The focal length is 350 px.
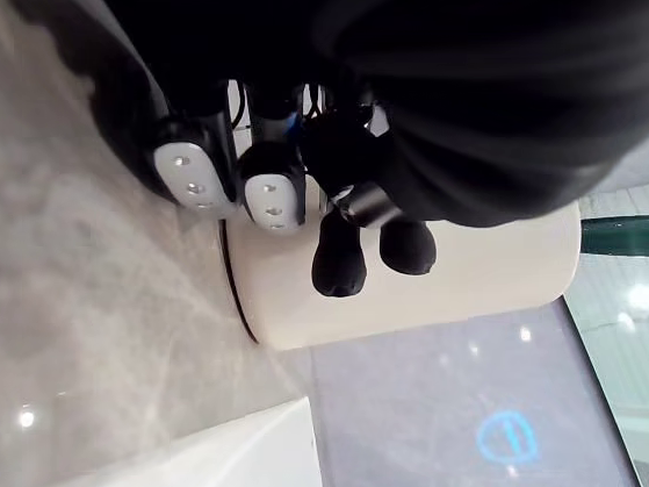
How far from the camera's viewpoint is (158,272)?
96 mm

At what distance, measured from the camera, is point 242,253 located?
14.7 centimetres

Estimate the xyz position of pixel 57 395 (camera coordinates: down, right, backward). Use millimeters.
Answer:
(25, -43, -58)

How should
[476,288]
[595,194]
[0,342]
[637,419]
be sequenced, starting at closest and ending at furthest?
[0,342]
[476,288]
[637,419]
[595,194]

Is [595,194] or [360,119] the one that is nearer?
[360,119]

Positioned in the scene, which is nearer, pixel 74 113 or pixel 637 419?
pixel 74 113

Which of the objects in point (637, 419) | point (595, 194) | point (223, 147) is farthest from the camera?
point (595, 194)

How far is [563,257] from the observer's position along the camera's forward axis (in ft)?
0.476

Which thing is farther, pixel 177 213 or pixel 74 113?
pixel 177 213

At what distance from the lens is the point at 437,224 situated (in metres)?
0.136

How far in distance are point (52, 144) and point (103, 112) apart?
0.021 meters

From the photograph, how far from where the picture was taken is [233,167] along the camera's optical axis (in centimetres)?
10.1

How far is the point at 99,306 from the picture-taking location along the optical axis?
0.071 m

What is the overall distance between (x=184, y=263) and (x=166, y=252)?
0.011 meters

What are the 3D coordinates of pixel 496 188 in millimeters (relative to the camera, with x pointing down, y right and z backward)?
(-10, 31, -63)

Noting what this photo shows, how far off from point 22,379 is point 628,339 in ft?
1.609

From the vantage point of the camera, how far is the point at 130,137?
0.093 meters

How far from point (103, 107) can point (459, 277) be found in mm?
133

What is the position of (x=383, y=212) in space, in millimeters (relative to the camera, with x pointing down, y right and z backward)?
(-8, 15, -90)

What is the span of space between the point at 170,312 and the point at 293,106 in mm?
64

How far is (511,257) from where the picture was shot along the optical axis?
144mm

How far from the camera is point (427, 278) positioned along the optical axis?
0.473ft

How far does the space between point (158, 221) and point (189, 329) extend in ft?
0.110
